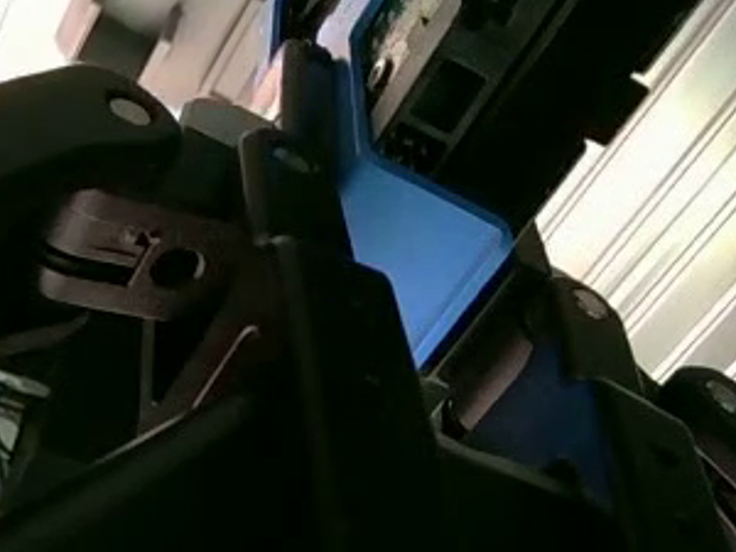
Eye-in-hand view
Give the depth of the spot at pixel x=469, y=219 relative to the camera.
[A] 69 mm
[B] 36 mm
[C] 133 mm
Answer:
C
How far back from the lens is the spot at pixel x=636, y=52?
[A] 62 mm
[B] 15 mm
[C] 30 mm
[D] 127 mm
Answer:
D
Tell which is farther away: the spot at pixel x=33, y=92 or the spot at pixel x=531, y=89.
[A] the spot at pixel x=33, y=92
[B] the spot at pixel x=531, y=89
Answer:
B
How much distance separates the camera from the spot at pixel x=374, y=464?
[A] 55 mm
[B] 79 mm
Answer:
B
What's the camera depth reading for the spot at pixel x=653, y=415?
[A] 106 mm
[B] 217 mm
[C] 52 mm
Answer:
A
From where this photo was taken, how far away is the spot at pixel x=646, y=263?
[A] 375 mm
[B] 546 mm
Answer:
B
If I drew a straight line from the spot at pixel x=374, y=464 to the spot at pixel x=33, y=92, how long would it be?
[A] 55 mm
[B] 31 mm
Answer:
A
